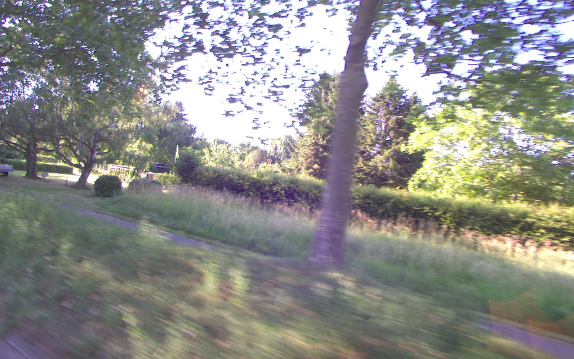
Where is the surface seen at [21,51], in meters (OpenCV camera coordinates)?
(-7.91, -3.67, 10.12)

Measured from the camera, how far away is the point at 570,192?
18141 millimetres

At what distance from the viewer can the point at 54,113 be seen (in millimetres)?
24969

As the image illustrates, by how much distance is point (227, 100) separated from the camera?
9.23m

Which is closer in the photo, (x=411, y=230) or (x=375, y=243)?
(x=375, y=243)

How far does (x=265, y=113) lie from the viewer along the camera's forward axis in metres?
8.91

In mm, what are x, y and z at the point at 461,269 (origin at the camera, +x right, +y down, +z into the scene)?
(6048, 3001, 12162)

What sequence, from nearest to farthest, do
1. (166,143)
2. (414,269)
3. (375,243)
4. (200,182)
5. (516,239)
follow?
(414,269) < (375,243) < (516,239) < (200,182) < (166,143)

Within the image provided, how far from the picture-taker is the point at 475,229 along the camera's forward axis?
53.1 ft

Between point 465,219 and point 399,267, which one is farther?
point 465,219

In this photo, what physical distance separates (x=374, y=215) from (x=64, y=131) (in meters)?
21.4

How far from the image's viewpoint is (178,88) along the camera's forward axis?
983cm

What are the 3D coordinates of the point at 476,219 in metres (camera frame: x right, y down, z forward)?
(8.69, 1.78, 16.16)

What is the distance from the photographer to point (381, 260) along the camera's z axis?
11800 mm

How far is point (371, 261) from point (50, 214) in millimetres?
9571

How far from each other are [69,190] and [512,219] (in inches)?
1124

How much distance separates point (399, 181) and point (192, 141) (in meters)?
44.5

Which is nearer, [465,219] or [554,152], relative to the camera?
[465,219]

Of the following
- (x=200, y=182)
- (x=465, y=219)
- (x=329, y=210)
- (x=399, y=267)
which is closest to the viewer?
(x=329, y=210)

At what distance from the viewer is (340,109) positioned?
5.73 m

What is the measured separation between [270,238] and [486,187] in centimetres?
1282

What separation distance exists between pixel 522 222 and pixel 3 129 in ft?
120

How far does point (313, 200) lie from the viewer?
20600 millimetres
